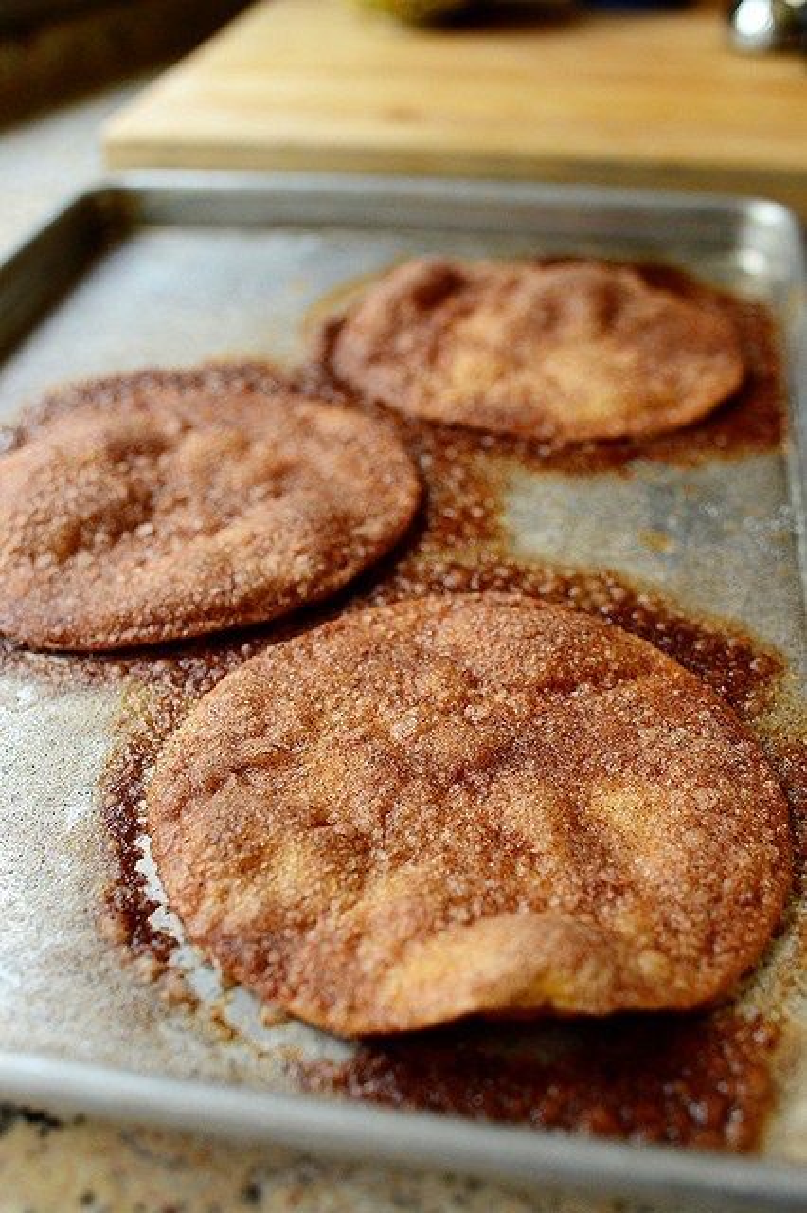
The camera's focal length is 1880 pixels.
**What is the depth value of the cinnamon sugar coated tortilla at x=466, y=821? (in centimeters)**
45.7 cm

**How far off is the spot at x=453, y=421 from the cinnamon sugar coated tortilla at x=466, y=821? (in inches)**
7.4 in

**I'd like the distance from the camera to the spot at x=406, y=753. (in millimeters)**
475 mm

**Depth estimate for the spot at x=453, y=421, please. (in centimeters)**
60.8 cm

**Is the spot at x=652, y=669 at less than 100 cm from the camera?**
yes

